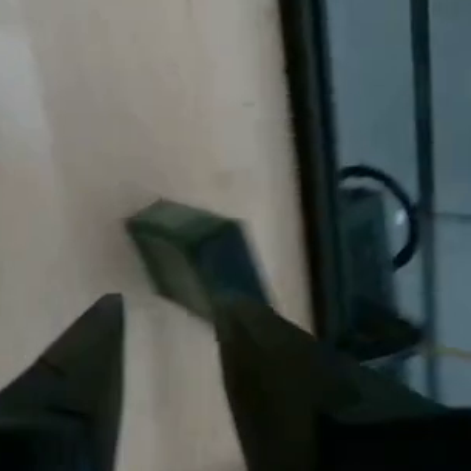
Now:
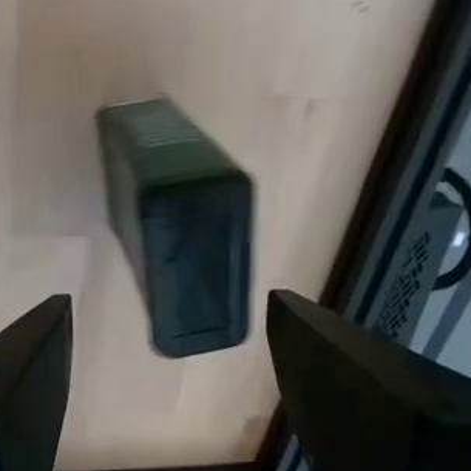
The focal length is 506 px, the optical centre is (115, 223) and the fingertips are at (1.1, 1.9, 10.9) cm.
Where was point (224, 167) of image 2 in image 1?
[225, 221]
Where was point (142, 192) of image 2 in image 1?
[189, 251]
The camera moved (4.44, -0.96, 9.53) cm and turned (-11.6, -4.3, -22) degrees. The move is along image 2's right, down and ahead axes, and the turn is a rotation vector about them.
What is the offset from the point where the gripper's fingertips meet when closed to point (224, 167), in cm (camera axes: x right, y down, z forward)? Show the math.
Same point in image 1: (225, 221)
Lens distortion: small
Corrected for the turn = (225, 221) rotated by (11.6, 4.3, 22) degrees = (279, 169)
Parallax in x = 279 − 224 = 55 px
Pixels from centre = 279 − 115 = 164 px
Depth = (focal length × move right − pixels from centre × move ahead) / parallax = (506 × 4.44 − 164 × 9.53) / 55 = (2246.64 − 1562.92) / 55 = 683.72 / 55 = 12.4 cm
Right of the camera = (x − centre x) × depth / focal length = (224 − 115) × 12.4 / 506 = 2.7 cm
Down from the camera = (y − centre y) × depth / focal length = (167 − 223) × 12.4 / 506 = -1.4 cm
From the fingertips = (right, down, depth) − fingertips = (2.7, -1.4, 12.4) − (1.1, 1.9, 10.9) = (1.6, -3.3, 1.5) cm
Between the fingers? no
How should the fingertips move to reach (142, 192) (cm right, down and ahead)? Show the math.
Same point in image 1: (189, 251)
Lens distortion: small
Corrected for the turn = (189, 251) rotated by (11.6, 4.3, 22) degrees = (231, 184)
Parallax in x = 231 − 142 = 89 px
Pixels from centre = 231 − 115 = 116 px
Depth = (focal length × move right − pixels from centre × move ahead) / parallax = (506 × 4.44 − 116 × 9.53) / 89 = (2246.64 − 1105.48) / 89 = 1141.16 / 89 = 12.8 cm
Right of the camera = (x − centre x) × depth / focal length = (142 − 115) × 12.8 / 506 = 0.7 cm
Down from the camera = (y − centre y) × depth / focal length = (192 − 223) × 12.8 / 506 = -0.8 cm
From the fingertips = (right, down, depth) − fingertips = (0.7, -0.8, 12.8) − (1.1, 1.9, 10.9) = (-0.4, -2.7, 1.9) cm
Between the fingers? no
